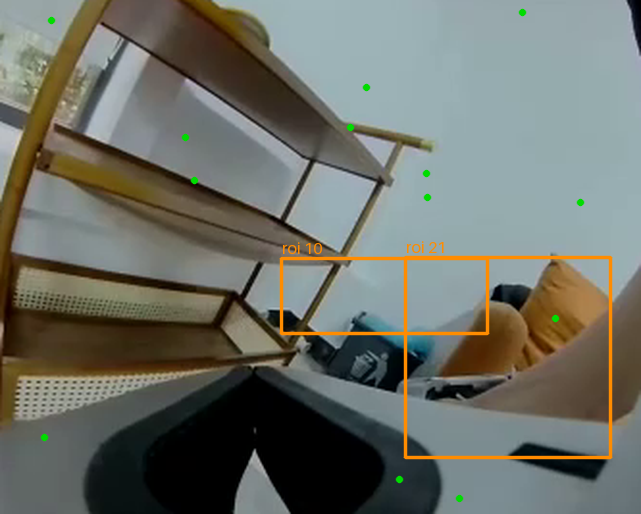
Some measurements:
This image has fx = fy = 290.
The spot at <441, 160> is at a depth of 119.1 cm.
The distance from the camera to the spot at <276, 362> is 69.9 cm.
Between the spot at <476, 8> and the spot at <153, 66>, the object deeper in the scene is the spot at <476, 8>.
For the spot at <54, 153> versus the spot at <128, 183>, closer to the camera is the spot at <54, 153>.
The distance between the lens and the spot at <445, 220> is 116.6 cm.
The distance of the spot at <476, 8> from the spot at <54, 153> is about 181.4 cm.
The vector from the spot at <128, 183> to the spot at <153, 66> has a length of 35.2 cm.
